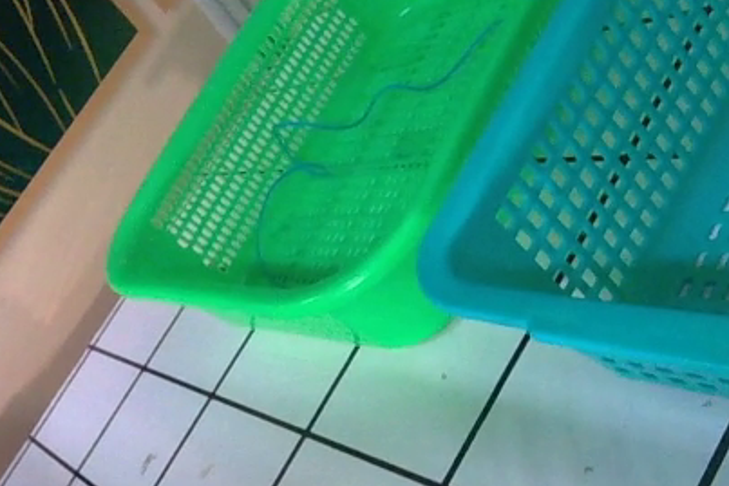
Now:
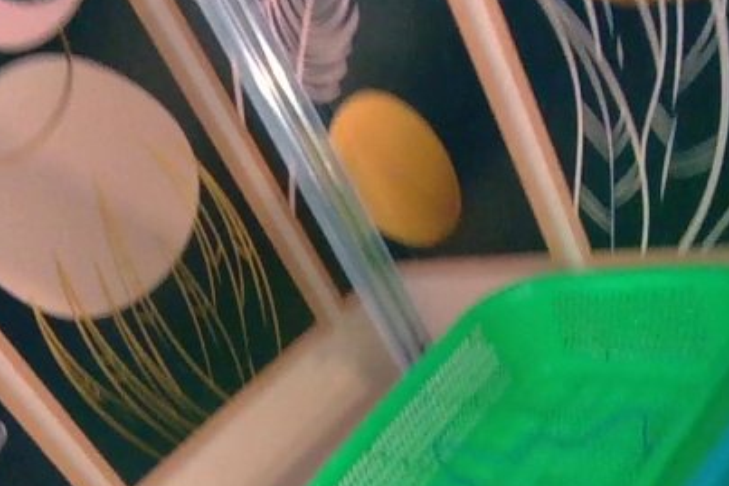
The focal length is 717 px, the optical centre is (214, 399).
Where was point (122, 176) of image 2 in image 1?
out of view
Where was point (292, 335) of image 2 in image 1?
[110, 56]
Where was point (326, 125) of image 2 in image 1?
out of view
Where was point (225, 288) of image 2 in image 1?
[1, 3]
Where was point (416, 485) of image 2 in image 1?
[265, 186]
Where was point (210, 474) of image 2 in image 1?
[51, 243]
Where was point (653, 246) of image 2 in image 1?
out of view
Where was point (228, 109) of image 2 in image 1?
out of view
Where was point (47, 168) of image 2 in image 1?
out of view
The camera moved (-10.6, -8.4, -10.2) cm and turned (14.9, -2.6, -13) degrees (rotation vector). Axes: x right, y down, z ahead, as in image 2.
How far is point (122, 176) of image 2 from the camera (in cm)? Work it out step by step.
Same point in image 1: out of view, so can't triangulate
Depth ≈ 73.8 cm
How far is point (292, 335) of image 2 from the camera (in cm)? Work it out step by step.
Same point in image 1: (110, 56)
Lens distortion: small
Without the rotation = (110, 56) rotated by (-14.9, 2.6, 13) degrees = (203, 254)
Parallax in x = 203 − 292 = -89 px
Pixels from centre = 203 − 214 = -11 px
Depth = (focal length × move right − pixels from centre × move ahead) ÷ parallax = (717 × (-10.6) − (-11) × (-10.2)) ÷ (-89) = (-7600.2 − 112.2) ÷ (-89) = -7712.4 ÷ (-89) = 86.7 cm
